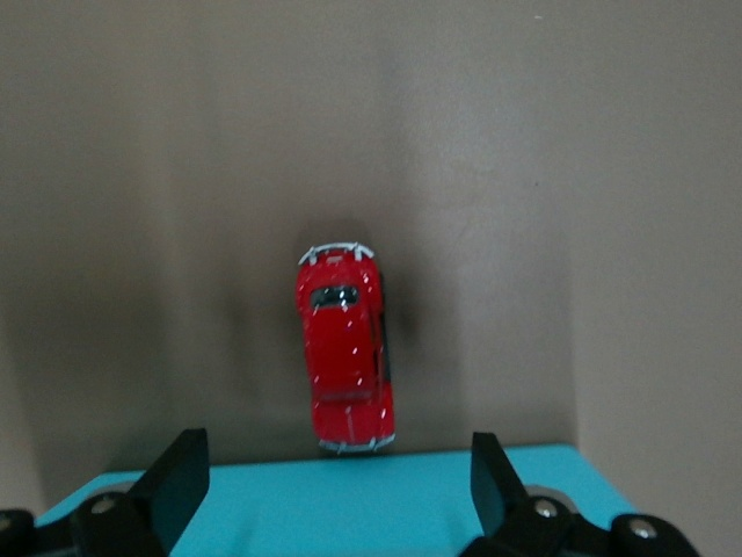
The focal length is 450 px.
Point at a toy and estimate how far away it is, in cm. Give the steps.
Position in the image: (339, 283)
Endpoints: (334, 244), (354, 451)
Apparent size = √((354 − 334)² + (451 − 244)²) = 208 px
Physical size ≈ 11.5 cm
Depth = focal length × physical size / apparent size = 450 × 11.5 / 208 = 24.9 cm
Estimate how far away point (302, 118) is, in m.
0.239
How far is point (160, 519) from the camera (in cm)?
11.7
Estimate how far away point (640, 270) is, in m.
0.244
